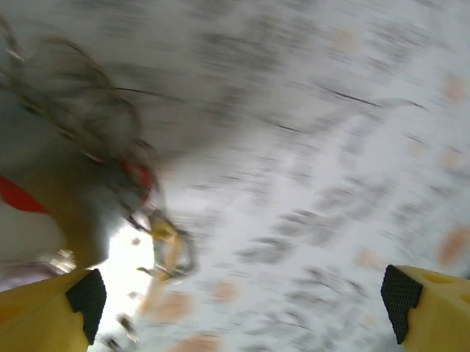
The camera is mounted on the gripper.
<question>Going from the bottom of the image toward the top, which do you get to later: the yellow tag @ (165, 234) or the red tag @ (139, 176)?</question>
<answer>the red tag</answer>
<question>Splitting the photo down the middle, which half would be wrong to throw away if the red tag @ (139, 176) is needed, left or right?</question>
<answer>left</answer>
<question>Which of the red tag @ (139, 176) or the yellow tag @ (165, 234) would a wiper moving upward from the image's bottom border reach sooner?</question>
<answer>the yellow tag</answer>
